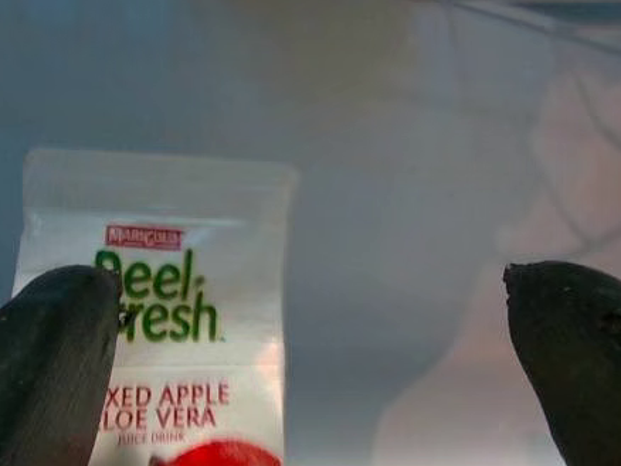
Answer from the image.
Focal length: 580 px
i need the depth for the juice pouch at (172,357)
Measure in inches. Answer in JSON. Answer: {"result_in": 5.1}
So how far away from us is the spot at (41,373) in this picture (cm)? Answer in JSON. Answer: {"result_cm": 6.4}
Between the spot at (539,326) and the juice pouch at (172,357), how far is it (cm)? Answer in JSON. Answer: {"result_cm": 7.9}
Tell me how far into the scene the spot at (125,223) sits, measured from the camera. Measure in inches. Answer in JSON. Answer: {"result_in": 5.0}
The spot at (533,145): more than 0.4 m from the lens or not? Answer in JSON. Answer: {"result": false}
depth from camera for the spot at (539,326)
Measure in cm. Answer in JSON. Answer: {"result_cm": 9.3}
